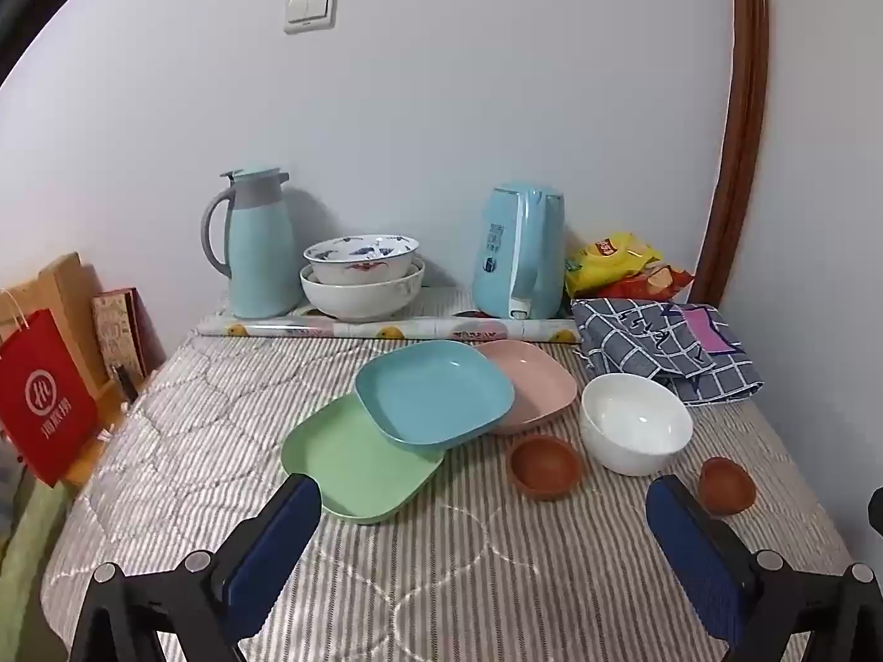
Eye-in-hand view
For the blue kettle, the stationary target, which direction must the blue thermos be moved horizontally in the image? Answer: right
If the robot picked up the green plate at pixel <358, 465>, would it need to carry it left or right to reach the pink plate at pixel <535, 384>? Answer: right
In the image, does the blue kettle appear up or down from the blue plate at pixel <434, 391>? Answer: up
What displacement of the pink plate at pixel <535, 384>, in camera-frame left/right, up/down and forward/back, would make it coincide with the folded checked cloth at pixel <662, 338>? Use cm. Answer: 19.3 to the right / 6.3 up / 4.1 forward
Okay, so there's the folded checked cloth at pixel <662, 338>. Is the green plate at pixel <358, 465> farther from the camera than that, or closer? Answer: closer
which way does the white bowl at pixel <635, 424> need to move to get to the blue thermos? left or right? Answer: left
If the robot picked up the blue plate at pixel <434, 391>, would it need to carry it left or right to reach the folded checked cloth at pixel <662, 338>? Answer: right
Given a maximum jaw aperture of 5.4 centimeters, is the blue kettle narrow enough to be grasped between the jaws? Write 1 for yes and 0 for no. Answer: 0
